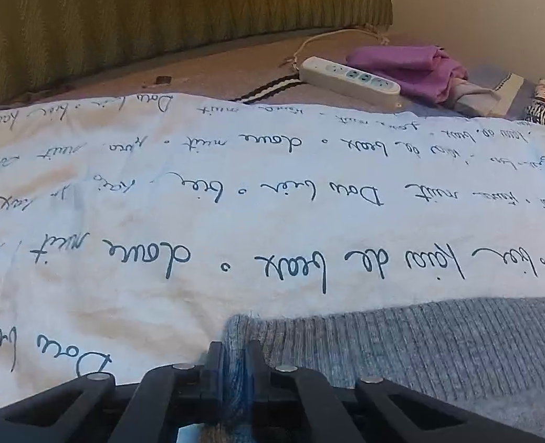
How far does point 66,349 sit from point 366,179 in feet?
0.745

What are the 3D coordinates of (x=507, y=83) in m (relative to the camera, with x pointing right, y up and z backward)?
(0.734, 0.442, -1.014)

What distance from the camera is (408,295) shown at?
0.639 feet

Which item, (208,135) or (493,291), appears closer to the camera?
(493,291)

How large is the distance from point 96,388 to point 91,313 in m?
0.095

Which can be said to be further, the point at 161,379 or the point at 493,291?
the point at 493,291

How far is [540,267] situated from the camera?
222mm

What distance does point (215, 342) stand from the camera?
0.150 metres

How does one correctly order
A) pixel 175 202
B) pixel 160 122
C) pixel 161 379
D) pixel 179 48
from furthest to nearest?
pixel 179 48 > pixel 160 122 > pixel 175 202 > pixel 161 379

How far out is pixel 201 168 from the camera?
27.9cm

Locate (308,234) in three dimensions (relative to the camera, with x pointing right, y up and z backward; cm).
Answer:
(2.1, -0.8, -22.9)

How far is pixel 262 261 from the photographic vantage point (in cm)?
20.8

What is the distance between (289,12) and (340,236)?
3.654 feet

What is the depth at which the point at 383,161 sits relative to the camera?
1.025 ft

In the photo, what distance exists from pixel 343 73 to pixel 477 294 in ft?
1.812

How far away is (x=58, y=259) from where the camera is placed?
0.192m

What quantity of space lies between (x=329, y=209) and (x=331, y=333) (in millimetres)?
99

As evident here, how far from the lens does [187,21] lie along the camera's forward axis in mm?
852

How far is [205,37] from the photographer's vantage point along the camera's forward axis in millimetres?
915

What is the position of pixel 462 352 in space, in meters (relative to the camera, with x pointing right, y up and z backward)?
(0.090, -0.058, -0.162)

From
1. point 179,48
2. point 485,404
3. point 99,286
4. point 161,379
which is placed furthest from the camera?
point 179,48

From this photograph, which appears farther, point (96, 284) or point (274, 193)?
point (274, 193)

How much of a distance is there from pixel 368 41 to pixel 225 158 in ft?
3.769
